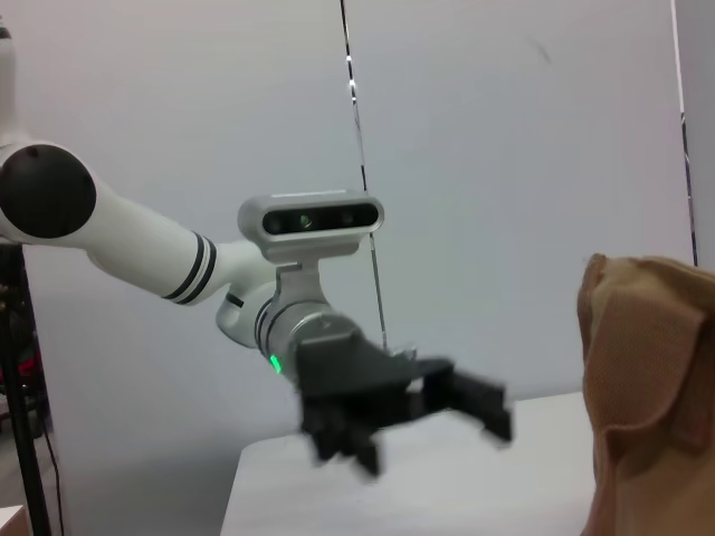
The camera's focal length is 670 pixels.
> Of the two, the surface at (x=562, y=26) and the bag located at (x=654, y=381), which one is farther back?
The surface at (x=562, y=26) lies farther out.
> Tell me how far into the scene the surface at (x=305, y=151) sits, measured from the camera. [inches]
I'd estimate 33.3 in.
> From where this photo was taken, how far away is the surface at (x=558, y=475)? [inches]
Somewhere near 27.8 in.
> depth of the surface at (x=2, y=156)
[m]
Around 0.444 m.
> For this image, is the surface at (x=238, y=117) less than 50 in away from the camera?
yes
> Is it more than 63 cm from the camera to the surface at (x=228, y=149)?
yes
